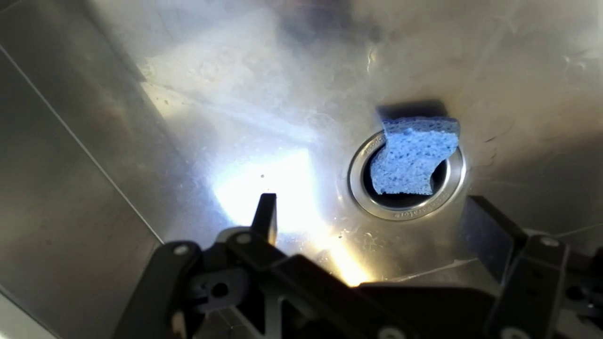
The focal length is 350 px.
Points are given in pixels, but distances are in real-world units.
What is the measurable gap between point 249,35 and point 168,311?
25.1cm

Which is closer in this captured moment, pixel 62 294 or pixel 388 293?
pixel 388 293

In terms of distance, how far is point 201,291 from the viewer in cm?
11.1

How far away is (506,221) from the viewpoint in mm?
130

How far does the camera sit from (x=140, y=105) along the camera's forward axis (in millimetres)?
318

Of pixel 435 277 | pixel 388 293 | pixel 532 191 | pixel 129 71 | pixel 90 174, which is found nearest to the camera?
pixel 388 293

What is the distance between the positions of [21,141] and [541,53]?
0.438m

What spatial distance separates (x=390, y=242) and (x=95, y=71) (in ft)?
1.138

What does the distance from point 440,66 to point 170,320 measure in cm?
29.4

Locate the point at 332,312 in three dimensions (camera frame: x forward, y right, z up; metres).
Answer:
(0.076, 0.006, -0.031)

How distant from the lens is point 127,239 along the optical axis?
35.4 cm

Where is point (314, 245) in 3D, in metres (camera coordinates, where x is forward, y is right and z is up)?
(0.408, 0.013, -0.088)

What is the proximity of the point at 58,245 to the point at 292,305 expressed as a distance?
10.88 inches

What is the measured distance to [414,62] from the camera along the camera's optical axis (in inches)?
11.74

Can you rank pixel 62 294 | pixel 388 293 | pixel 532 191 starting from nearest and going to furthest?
pixel 388 293 → pixel 62 294 → pixel 532 191

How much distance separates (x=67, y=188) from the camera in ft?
1.009

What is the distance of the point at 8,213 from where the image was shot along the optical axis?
250 mm

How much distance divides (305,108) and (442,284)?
26.9cm

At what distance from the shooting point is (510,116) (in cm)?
32.4

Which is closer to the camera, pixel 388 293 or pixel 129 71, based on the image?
pixel 388 293

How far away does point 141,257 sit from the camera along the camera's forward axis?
0.365 m

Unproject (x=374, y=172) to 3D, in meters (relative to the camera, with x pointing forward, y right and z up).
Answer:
(0.360, 0.074, -0.002)

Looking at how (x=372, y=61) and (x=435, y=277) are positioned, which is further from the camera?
(x=435, y=277)
